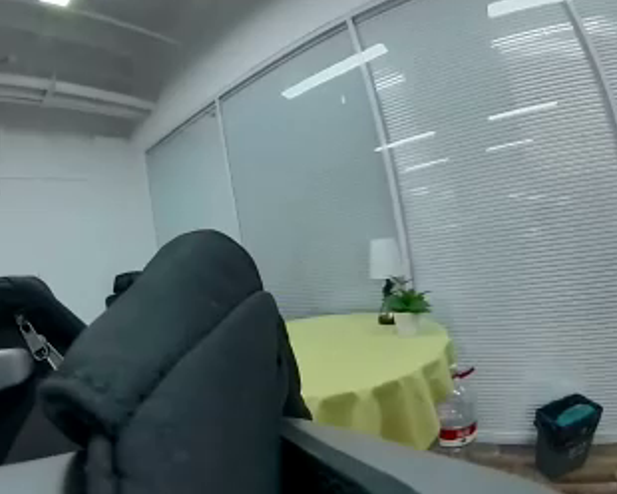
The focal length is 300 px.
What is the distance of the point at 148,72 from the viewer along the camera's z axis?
265.9 cm

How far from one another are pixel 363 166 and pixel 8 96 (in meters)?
2.717

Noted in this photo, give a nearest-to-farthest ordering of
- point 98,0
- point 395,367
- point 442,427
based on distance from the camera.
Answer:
point 395,367
point 442,427
point 98,0

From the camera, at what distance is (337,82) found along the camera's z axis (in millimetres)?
1719

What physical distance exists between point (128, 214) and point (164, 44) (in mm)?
1788

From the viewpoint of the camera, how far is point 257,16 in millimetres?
1942

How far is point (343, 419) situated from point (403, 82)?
162.1cm

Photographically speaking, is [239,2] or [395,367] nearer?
[395,367]

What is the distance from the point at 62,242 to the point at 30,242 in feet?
0.934

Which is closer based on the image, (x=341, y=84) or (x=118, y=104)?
(x=341, y=84)

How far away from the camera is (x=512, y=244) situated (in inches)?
52.98

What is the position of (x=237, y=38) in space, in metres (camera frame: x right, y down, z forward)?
(-0.497, -1.634, 2.049)

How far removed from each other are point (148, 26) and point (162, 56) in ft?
1.381

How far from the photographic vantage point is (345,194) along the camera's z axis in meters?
1.747

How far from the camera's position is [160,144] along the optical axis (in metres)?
2.621

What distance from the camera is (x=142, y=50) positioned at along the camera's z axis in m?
2.444

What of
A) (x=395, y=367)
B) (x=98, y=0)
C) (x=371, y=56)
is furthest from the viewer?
(x=98, y=0)

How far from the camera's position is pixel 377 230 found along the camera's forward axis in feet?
5.479

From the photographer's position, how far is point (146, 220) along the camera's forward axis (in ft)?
9.212

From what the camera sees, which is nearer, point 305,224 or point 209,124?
point 305,224

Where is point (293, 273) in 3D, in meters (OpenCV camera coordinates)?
(-0.095, 0.175, 1.950)

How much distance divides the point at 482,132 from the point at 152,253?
2908 mm

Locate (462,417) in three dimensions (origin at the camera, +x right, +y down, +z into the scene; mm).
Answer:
(765, 797, 1283)
